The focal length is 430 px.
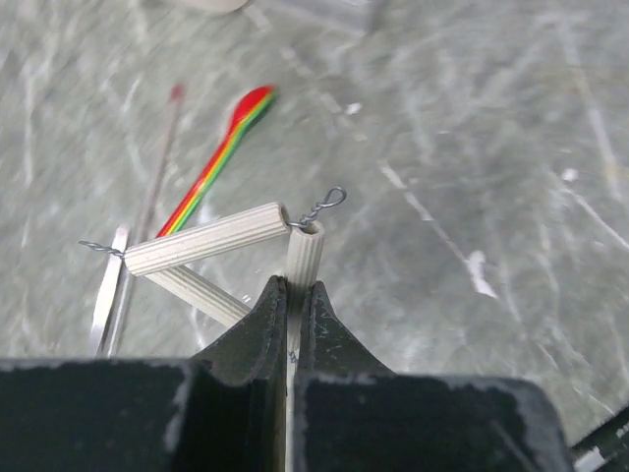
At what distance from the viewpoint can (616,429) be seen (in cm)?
26.1

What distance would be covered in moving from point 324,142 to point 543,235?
0.495 feet

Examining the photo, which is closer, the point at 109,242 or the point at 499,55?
the point at 499,55

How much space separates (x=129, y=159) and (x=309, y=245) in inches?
8.39

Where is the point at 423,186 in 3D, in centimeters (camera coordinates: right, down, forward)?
(7.0, -3.2, 27.2)

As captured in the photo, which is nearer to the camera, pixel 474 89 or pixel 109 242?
pixel 474 89

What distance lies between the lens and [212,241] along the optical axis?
128mm

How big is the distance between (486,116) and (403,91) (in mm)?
55

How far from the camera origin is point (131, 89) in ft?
0.95

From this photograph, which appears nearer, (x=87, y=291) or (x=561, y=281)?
(x=561, y=281)

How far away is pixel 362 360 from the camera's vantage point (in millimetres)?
81

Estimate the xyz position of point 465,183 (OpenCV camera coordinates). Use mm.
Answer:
(96, -34, 269)

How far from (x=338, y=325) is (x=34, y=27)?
1.069 ft

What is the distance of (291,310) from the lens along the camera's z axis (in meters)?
0.11

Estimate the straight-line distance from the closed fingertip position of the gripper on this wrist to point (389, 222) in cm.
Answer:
13.8

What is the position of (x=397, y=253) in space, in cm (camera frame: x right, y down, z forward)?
(5.4, 1.1, 27.4)

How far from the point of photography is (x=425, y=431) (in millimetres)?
31

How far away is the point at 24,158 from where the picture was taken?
297 mm

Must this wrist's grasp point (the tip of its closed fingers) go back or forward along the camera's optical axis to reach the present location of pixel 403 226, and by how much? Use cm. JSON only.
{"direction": "forward", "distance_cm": 12.4}

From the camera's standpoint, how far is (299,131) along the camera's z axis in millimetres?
279

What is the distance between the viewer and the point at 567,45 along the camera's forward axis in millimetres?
263

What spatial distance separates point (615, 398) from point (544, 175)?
147mm

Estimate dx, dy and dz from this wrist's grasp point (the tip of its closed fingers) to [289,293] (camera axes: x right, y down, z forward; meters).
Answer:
(-0.003, 0.000, -0.016)

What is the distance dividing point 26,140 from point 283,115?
18.3 centimetres

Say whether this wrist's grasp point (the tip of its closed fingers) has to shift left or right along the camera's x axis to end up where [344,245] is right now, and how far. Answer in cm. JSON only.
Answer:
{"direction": "right", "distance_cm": 2.4}
